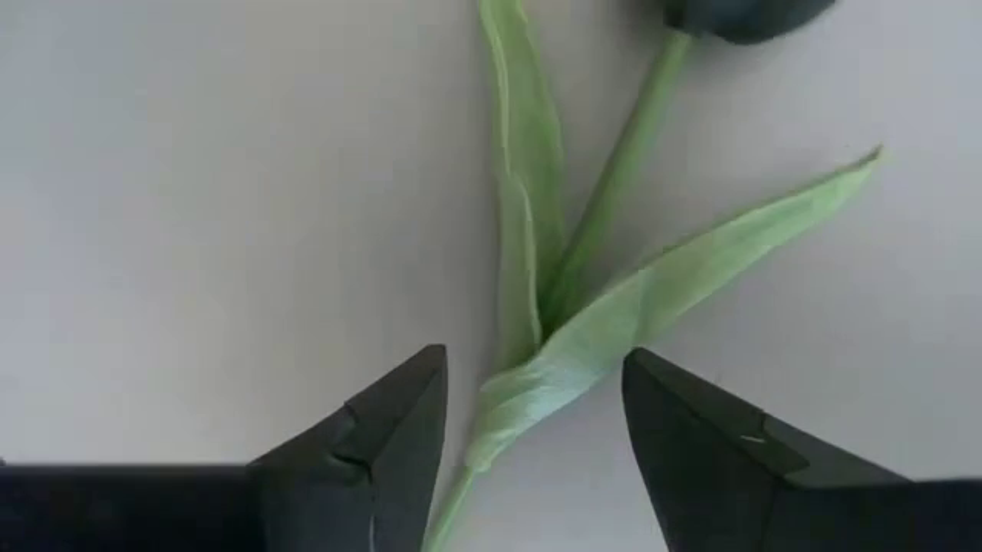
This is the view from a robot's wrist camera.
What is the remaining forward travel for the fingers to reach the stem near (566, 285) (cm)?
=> 1.0 cm
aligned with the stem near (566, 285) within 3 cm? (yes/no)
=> yes
